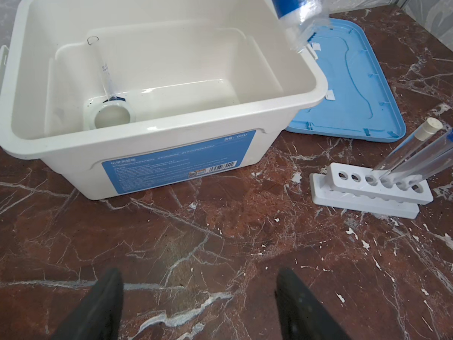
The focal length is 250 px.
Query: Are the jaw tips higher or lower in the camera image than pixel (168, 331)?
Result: higher
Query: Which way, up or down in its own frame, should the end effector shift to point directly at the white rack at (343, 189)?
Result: down
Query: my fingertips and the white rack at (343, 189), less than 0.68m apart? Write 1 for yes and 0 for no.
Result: 1
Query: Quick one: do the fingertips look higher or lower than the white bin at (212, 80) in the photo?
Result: lower
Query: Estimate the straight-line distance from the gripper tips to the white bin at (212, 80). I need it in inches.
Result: 17in
